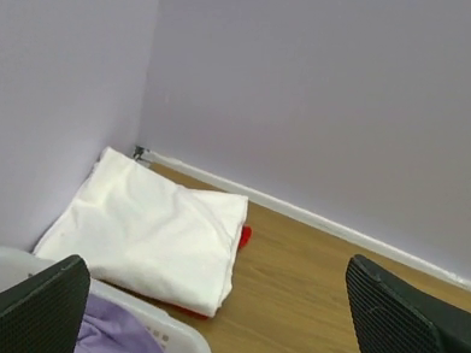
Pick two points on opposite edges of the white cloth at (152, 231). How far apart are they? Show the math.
Physical span ~ 24.4 cm
Edges: (71, 202), (234, 260)
Span in the image = sqrt((234 - 71)**2 + (260 - 202)**2) = 173 px
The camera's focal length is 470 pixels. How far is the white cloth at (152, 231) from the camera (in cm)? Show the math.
Distance = focal length * physical span / span in the image = 470 * 24.4 / 173 = 66.3 cm
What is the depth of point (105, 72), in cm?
62.3
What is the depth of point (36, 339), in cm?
11.1
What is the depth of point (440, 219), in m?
0.790
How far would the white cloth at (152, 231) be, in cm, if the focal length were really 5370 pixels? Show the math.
Distance = focal length * physical span / span in the image = 5370 * 24.4 / 173 = 757.4 cm
